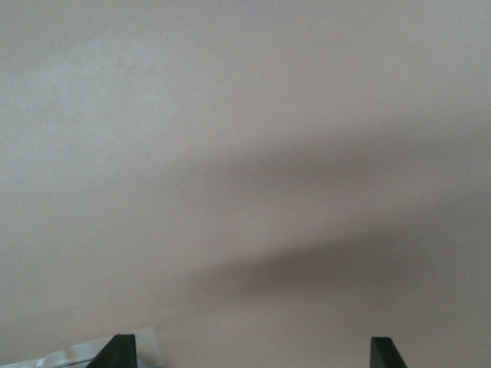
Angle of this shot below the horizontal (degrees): 82
